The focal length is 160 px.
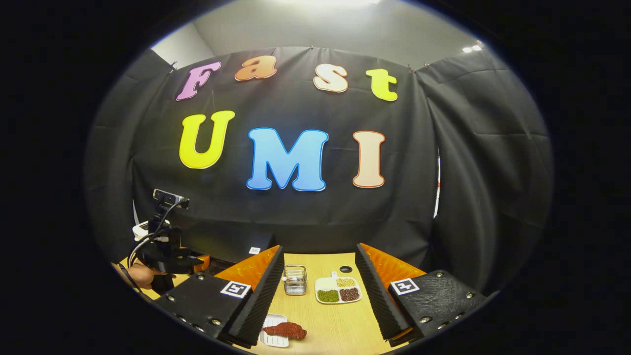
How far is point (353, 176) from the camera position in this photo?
0.653 meters

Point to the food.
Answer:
(288, 330)

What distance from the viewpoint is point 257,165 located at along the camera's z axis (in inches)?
24.23

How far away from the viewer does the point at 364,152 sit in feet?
2.123

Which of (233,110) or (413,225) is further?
(413,225)

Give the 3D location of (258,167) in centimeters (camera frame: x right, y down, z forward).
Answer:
(-24.0, -6.4, 61.7)

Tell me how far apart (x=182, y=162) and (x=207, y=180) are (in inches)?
7.46

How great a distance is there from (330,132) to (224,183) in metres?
0.522

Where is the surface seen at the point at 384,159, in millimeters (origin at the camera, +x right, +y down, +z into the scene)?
(303, -110, 657)

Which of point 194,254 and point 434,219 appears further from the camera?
point 434,219

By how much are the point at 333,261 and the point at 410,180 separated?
545mm

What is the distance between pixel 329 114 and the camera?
620mm

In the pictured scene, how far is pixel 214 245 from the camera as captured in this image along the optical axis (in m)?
0.377

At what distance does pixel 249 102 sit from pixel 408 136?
76.6cm

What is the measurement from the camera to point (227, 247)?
1.250 feet

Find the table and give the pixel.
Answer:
[335,320]

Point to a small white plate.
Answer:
[269,339]

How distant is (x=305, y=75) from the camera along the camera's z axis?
23.27 inches

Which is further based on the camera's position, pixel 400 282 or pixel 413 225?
pixel 413 225

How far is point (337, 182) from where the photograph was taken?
65.1 cm
